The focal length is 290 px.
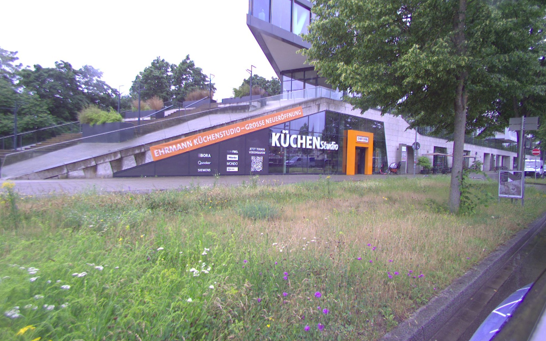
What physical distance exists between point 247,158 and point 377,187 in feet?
32.9

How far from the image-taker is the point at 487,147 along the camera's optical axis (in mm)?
60333

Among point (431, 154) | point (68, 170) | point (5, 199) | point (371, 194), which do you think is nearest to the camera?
point (5, 199)

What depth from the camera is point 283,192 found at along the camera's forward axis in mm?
9113

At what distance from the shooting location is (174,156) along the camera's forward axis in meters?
16.8

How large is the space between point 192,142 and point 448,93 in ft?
44.7

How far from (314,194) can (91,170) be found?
1135cm

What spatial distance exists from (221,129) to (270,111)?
4.20 metres

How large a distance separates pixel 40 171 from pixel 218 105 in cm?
1445

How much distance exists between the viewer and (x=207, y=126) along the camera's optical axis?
18137 mm

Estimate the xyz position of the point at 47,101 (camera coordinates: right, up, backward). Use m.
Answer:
(-26.17, 7.76, -33.26)

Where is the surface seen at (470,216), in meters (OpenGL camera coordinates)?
(4.74, -1.07, -7.13)

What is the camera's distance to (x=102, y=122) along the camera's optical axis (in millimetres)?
17959

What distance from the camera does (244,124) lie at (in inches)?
774

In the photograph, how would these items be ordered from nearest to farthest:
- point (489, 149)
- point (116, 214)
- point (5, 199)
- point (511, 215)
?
point (116, 214) < point (5, 199) < point (511, 215) < point (489, 149)

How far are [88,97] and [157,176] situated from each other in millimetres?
31819

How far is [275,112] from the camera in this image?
21274 mm

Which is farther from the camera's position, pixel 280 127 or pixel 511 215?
pixel 280 127

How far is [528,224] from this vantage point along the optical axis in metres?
6.86

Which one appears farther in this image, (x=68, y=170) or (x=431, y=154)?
(x=431, y=154)

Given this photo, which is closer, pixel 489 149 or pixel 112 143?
pixel 112 143

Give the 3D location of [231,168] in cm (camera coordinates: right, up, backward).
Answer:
(-275, 12, -1924)

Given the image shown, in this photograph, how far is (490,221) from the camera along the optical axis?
6.42 m
